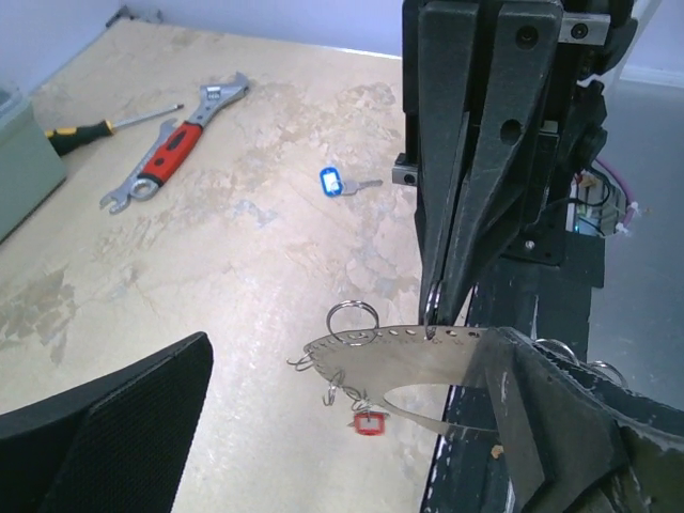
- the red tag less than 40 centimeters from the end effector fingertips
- Yes.
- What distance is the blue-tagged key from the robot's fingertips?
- Roughly 42.3 centimeters.
